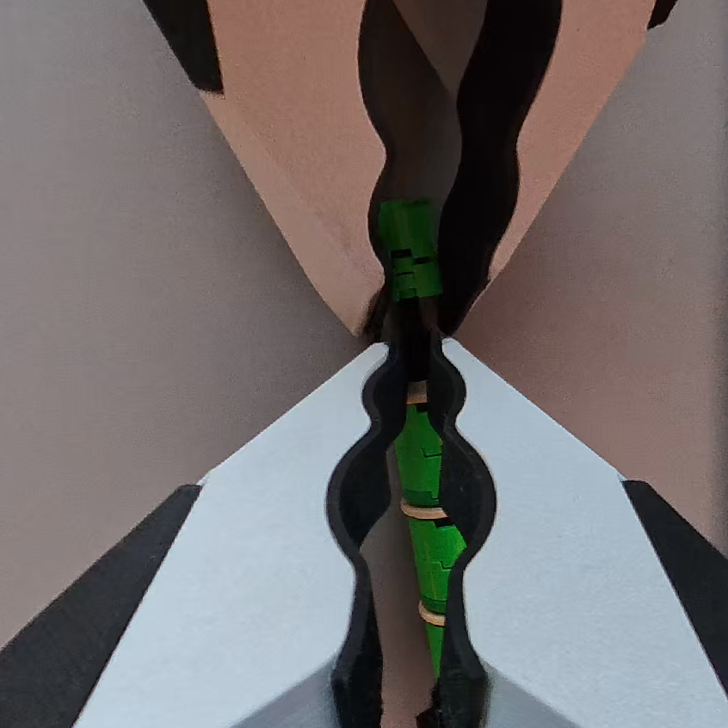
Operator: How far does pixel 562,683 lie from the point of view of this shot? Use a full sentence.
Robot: Relative to the camera, pixel 562,683 sits at a depth of 66mm.
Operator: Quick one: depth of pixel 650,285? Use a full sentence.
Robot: The distance between the lens and pixel 650,285 is 157mm.
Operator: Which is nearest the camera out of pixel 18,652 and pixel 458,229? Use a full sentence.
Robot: In this photo, of pixel 18,652 and pixel 458,229, the one closer to the camera is pixel 18,652.
